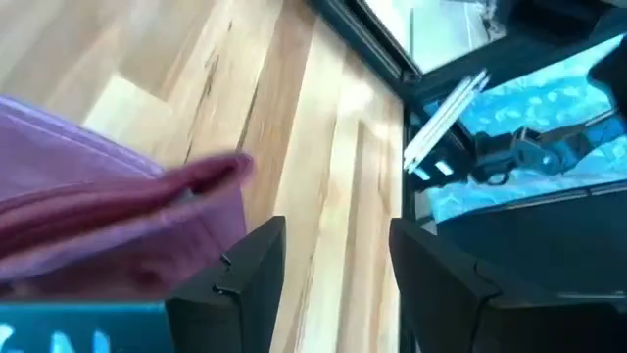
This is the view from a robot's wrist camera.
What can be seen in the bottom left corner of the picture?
It is a teal item with white markings on it.

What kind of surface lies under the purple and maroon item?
A wooden surface

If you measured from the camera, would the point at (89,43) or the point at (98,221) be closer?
the point at (98,221)

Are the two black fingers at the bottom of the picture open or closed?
Open

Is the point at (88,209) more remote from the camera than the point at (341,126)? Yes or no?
no

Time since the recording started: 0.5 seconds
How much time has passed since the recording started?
0.5 seconds

